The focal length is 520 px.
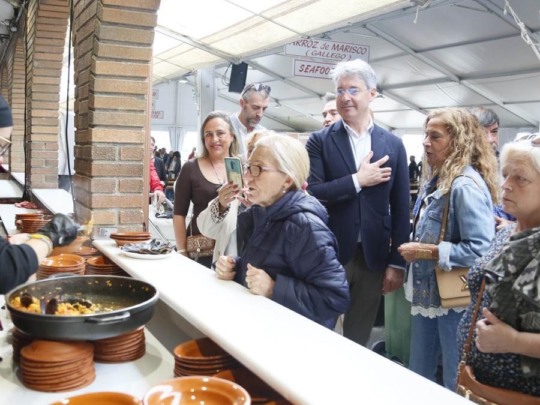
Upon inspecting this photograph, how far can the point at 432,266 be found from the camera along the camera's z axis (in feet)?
8.32

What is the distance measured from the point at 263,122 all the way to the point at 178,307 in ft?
71.7

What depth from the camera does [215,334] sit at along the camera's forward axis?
57.5 inches

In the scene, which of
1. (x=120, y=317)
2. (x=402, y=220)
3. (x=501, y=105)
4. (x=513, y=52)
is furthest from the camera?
(x=501, y=105)

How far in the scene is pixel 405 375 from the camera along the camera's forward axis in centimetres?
126

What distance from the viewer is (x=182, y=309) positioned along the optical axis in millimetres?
1689

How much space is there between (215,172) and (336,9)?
2459 millimetres

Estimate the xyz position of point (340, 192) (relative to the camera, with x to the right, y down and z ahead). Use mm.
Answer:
(338, -46, 2532)

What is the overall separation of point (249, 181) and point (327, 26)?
3771 millimetres

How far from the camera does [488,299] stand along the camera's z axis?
165 cm

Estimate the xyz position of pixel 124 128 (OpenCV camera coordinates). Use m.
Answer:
(-0.90, -0.46, 3.16)

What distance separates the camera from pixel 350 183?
8.27 feet

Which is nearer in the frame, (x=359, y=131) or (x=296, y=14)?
(x=359, y=131)

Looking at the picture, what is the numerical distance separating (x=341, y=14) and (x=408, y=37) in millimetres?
6441

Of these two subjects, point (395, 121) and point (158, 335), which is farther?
point (395, 121)

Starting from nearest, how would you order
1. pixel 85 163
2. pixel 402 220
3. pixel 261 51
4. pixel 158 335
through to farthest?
pixel 158 335, pixel 402 220, pixel 85 163, pixel 261 51

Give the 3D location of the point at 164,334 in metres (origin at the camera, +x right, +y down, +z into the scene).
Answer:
(-0.41, 0.51, 2.00)

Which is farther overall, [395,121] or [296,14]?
[395,121]

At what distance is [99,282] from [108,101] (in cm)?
152

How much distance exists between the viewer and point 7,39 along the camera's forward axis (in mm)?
8926

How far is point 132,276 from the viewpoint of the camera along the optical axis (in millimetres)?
2242

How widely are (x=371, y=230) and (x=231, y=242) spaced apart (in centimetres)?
75

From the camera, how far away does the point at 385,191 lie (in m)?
2.64
